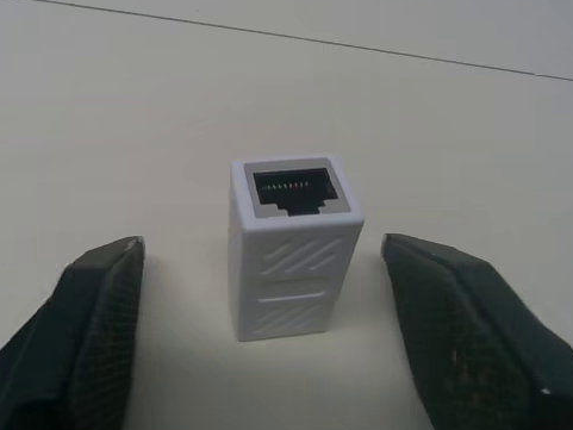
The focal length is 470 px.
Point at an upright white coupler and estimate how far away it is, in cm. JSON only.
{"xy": [296, 244], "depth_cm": 8.1}
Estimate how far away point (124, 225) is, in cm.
11.2
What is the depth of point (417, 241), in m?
0.096
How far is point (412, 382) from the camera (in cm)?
8.8
